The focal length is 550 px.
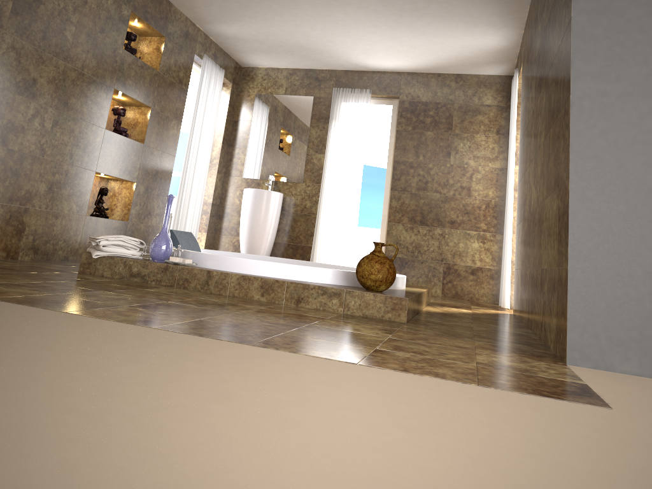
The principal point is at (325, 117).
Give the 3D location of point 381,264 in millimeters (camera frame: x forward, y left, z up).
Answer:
(3052, -309, -813)

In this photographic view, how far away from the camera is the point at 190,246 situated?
170 inches

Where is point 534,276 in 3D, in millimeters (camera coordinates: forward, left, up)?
(3221, -1221, -929)

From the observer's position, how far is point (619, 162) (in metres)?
2.22

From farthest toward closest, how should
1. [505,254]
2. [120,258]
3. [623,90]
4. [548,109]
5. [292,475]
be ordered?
[505,254] → [120,258] → [548,109] → [623,90] → [292,475]

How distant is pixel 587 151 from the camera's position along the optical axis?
225 cm

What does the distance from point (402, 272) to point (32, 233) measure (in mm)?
3691

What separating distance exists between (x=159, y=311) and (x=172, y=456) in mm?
1466

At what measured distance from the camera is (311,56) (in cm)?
643

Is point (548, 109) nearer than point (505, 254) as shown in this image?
Yes

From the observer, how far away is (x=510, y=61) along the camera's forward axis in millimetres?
5847

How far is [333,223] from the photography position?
6291mm

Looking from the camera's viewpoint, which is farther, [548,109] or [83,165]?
[83,165]

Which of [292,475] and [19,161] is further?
[19,161]

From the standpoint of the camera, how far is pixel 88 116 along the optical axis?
4.36m

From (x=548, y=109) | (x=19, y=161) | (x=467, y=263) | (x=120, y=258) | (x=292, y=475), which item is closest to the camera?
(x=292, y=475)

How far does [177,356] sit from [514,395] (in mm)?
874

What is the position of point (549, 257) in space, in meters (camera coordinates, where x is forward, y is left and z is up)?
(2.68, -1.09, -0.68)

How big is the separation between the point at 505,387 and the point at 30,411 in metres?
1.18

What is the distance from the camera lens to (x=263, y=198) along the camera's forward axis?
6.13 m

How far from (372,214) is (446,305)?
17451 millimetres

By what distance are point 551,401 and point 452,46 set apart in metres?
4.53

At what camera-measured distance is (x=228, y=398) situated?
3.53 feet
